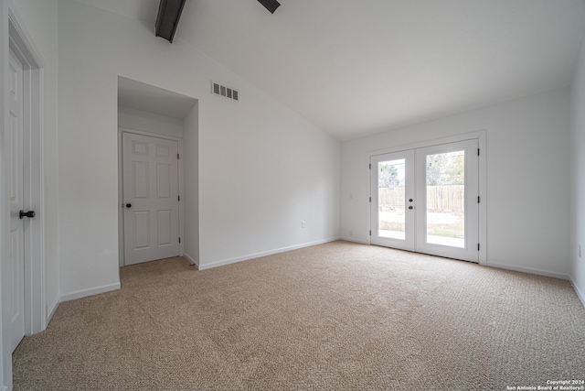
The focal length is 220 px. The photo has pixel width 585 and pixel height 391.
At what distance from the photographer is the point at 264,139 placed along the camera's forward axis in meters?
3.96

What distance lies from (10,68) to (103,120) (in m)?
0.93

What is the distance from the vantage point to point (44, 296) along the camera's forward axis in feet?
5.89

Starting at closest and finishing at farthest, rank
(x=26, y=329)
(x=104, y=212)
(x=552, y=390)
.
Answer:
(x=552, y=390)
(x=26, y=329)
(x=104, y=212)

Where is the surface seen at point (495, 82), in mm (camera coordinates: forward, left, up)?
(2859, -2704, 1495)

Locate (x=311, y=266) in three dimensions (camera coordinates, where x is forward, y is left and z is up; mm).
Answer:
(3316, -289, -1099)

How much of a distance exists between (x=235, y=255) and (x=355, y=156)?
3449 mm

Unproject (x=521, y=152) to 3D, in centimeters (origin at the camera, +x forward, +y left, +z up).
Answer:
(304, -324, 61)

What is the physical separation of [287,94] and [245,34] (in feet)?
3.96

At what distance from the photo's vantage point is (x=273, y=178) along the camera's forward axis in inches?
161

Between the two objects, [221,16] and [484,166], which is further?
[484,166]

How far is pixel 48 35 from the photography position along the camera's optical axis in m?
2.07

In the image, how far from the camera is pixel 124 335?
1.69 meters

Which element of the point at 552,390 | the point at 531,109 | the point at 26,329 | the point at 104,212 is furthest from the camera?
the point at 531,109

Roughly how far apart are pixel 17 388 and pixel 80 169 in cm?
197

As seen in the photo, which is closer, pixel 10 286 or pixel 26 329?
pixel 10 286

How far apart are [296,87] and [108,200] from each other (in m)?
3.17

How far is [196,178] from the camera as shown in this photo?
3271mm

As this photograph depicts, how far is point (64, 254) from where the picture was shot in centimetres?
229

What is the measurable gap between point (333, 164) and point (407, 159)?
163cm

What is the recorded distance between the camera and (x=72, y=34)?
7.71ft

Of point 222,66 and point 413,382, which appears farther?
point 222,66

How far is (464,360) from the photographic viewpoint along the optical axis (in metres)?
1.41
